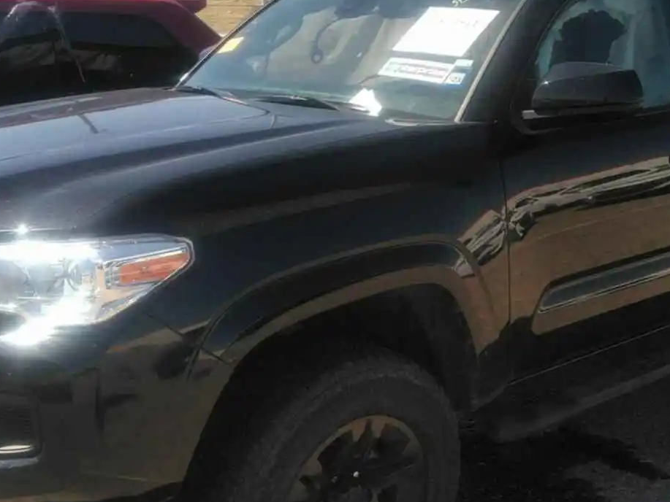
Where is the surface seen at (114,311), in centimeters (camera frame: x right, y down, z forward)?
(-49, 13, 235)

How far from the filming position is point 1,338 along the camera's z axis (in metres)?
2.36

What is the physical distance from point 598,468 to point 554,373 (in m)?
0.68

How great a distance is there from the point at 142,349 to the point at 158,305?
4.2 inches

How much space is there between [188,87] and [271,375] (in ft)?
5.58

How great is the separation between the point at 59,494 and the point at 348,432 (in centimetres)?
76

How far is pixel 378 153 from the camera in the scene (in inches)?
112

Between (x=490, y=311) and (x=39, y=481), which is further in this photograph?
(x=490, y=311)

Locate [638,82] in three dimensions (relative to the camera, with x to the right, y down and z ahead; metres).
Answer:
(0.95, -0.53, 3.15)

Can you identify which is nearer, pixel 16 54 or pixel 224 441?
pixel 224 441

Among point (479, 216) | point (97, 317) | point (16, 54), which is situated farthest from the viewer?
point (16, 54)

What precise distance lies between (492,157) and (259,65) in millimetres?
1231

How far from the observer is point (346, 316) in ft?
9.29

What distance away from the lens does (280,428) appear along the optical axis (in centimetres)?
257

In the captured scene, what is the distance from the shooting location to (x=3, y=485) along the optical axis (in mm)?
2372

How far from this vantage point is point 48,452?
2340 mm

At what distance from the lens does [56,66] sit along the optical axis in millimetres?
5781

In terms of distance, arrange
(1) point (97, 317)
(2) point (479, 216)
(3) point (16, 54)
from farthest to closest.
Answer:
(3) point (16, 54), (2) point (479, 216), (1) point (97, 317)

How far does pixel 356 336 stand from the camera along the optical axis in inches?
112

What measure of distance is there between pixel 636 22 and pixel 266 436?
2163 mm

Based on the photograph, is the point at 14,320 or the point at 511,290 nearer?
the point at 14,320

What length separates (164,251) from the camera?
95.2 inches

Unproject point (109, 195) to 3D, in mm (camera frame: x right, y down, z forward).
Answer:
(-535, -135, 2476)
